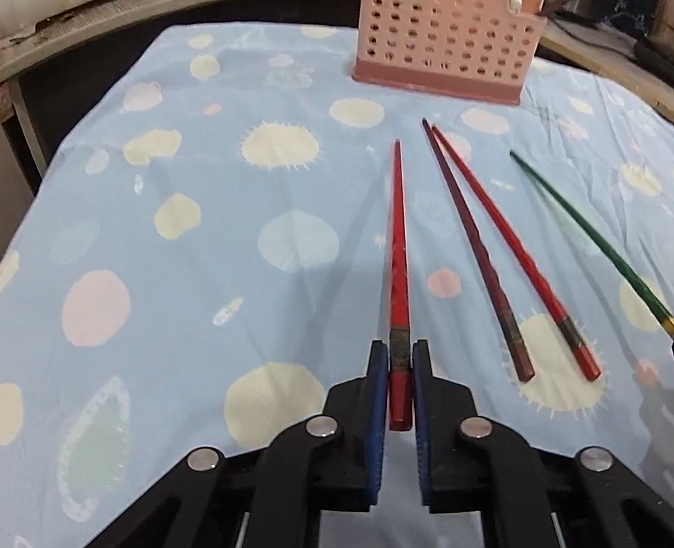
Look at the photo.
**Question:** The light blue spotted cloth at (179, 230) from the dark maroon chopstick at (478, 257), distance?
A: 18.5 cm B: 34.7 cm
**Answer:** A

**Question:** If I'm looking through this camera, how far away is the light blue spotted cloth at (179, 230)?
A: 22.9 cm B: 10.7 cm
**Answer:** A

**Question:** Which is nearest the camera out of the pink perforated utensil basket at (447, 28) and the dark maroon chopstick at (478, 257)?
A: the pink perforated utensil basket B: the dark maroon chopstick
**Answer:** B

